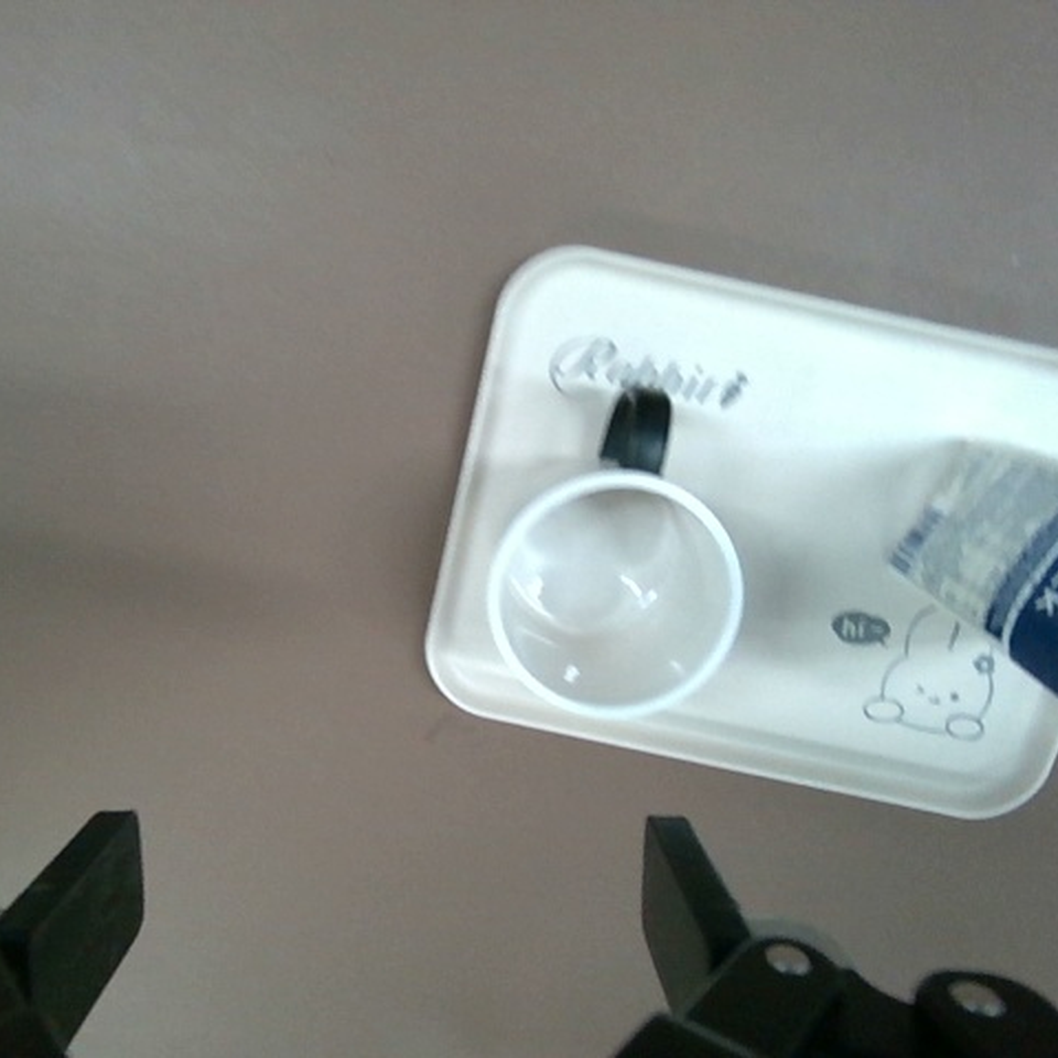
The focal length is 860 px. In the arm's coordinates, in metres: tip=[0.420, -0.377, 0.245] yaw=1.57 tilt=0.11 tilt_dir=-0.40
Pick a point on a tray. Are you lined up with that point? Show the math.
Tray: pixel (792, 422)
Spot straight below the gripper: (445, 572)
Offset right in the image ~ 0.160 m
Offset up in the image ~ 0.067 m
Image right, in the arm's axes = (cos(yaw), sin(yaw)) = (cos(1.57), sin(1.57)) = (0.001, 1.000)
Image up, in the arm's axes = (-sin(yaw), cos(yaw)) = (-1.000, 0.001)
Move = offset right * image right + offset up * image up = 0.160 * (0.001, 1.000) + 0.067 * (-1.000, 0.001) = (-0.067, 0.160) m
New position = tip + move = (0.420, -0.377) + (-0.067, 0.160) = (0.353, -0.217) m
Distance to move = sqrt((-0.067)**2 + 0.160**2) = 0.173 m
Lined up (within 0.02 m)? 0.173 >= 0.02, so no
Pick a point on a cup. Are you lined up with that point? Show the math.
Cup: pixel (620, 594)
Spot straight below the gripper: (445, 572)
Offset right in the image ~ 0.083 m
Offset up in the image ~ -0.013 m
Image right, in the arm's axes = (cos(yaw), sin(yaw)) = (cos(1.57), sin(1.57)) = (0.001, 1.000)
Image up, in the arm's axes = (-sin(yaw), cos(yaw)) = (-1.000, 0.001)
Move = offset right * image right + offset up * image up = 0.083 * (0.001, 1.000) + (-0.013) * (-1.000, 0.001) = (0.013, 0.083) m
New position = tip + move = (0.420, -0.377) + (0.013, 0.083) = (0.433, -0.294) m
Distance to move = sqrt(0.013**2 + 0.083**2) = 0.084 m
Lined up (within 0.02 m)? 0.084 >= 0.02, so no
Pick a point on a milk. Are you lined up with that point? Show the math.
Milk: pixel (1056, 585)
Spot straight below the gripper: (445, 572)
Offset right in the image ~ 0.210 m
Offset up in the image ~ 0.018 m
Image right, in the arm's axes = (cos(yaw), sin(yaw)) = (cos(1.57), sin(1.57)) = (0.001, 1.000)
Image up, in the arm's axes = (-sin(yaw), cos(yaw)) = (-1.000, 0.001)
Move = offset right * image right + offset up * image up = 0.210 * (0.001, 1.000) + 0.018 * (-1.000, 0.001) = (-0.018, 0.210) m
New position = tip + move = (0.420, -0.377) + (-0.018, 0.210) = (0.402, -0.167) m
Distance to move = sqrt((-0.018)**2 + 0.210**2) = 0.211 m
Lined up (within 0.02 m)? 0.211 >= 0.02, so no
